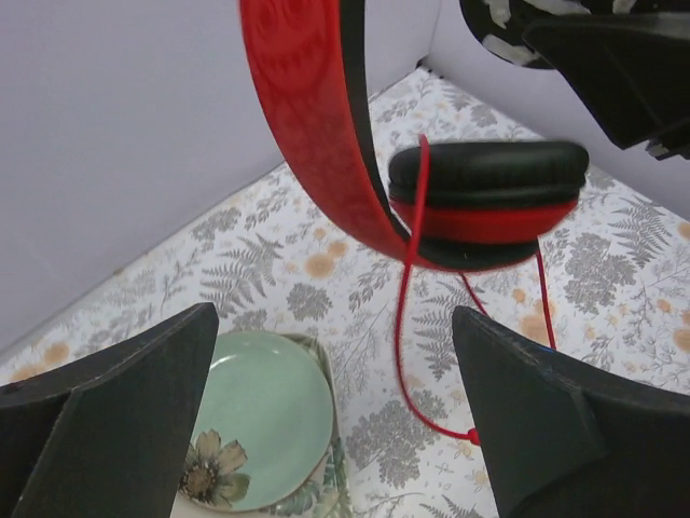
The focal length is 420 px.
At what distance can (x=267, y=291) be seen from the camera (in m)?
0.586

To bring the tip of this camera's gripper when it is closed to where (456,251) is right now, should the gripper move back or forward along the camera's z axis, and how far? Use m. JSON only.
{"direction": "forward", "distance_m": 0.047}

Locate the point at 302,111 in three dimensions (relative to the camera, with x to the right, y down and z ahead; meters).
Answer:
(-0.009, -0.042, 0.118)

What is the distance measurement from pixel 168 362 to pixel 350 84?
0.281ft

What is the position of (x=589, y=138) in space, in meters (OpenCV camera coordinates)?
(0.469, -0.230, 0.777)

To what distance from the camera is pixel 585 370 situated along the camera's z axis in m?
0.087

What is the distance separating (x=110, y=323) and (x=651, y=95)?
1.921 feet

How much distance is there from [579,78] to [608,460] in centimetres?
20.9

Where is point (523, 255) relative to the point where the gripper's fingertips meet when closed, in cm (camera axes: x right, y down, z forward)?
(9.0, -2.2, 5.1)

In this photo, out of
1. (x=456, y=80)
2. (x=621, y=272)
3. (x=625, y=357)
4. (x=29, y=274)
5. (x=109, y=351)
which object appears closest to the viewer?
(x=109, y=351)

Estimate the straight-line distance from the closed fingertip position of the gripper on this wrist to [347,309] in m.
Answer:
0.433

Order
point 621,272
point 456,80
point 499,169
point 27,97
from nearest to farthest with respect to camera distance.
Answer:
point 499,169 < point 27,97 < point 621,272 < point 456,80

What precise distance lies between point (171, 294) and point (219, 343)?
4.50 inches

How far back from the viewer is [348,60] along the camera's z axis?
0.104m

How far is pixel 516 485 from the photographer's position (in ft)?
0.319

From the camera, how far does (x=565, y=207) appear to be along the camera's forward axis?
19.2 cm

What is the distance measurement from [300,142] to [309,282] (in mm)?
475

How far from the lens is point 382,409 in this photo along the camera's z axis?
513 millimetres

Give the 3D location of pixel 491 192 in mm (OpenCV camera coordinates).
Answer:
(67, -30, 182)

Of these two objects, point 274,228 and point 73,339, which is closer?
point 73,339

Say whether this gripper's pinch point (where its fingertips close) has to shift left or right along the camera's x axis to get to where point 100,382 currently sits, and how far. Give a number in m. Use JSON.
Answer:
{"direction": "left", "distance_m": 0.044}

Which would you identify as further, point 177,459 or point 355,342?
point 355,342

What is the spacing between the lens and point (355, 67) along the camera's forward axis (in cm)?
10.7

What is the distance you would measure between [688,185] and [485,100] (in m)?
0.391

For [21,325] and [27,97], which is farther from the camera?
[21,325]

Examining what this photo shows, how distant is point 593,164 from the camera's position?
77.0 cm

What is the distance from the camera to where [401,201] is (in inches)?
8.00
